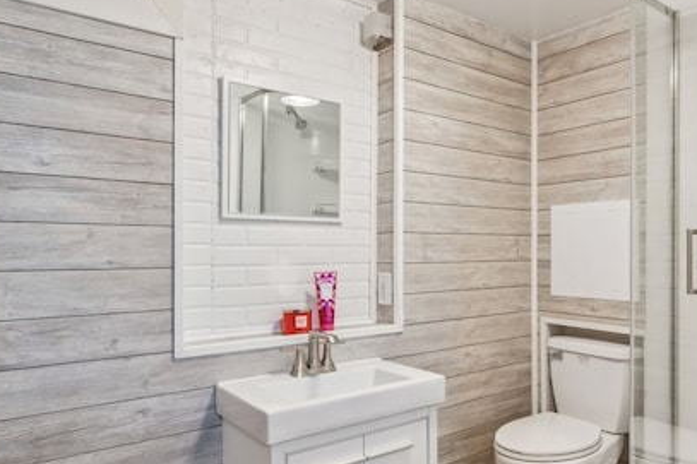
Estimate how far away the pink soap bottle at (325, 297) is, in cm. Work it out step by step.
Edges: (325, 271), (325, 332)
Physical size ≈ 24.0 cm
Apparent size = 332 - 271 = 61 px
Focal length ≈ 520 px
Depth = focal length · physical size / apparent size = 520 · 24.0 / 61 = 204.6 cm
